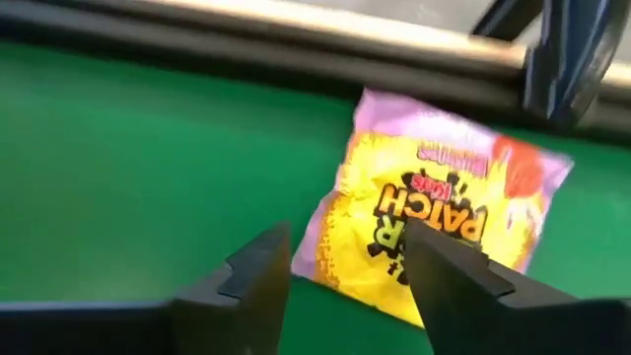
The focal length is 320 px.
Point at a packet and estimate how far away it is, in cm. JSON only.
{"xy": [432, 169], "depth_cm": 11.8}
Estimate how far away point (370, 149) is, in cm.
12.1
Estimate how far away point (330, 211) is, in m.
0.118
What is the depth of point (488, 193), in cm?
11.7
